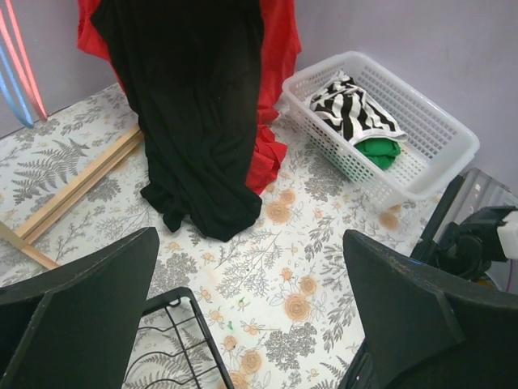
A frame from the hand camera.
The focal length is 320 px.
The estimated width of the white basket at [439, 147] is 0.354 m.
